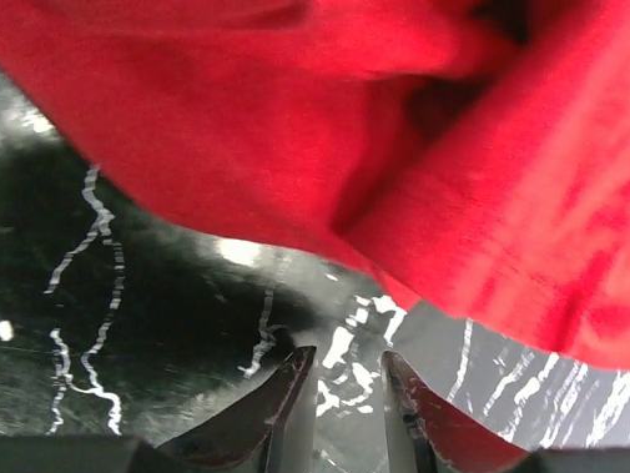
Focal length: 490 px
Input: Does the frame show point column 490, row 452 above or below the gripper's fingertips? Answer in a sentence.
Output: Point column 490, row 452 appears below the gripper's fingertips in the frame.
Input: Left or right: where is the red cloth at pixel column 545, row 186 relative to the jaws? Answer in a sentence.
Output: In the photo, the red cloth at pixel column 545, row 186 is found to the right of the gripper.
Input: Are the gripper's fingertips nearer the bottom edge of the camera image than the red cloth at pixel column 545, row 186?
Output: Yes.
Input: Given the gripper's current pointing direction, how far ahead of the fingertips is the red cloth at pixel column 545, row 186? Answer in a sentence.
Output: In the pointing direction, the distance still to close between the jaws and the red cloth at pixel column 545, row 186 is 24mm.
